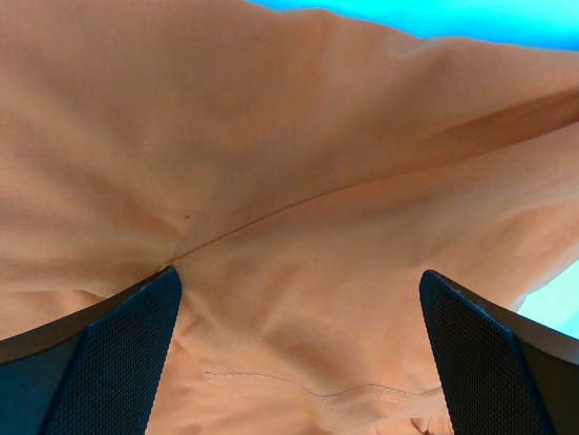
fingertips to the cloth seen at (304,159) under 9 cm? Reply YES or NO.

YES

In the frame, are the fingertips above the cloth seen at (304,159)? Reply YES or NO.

NO

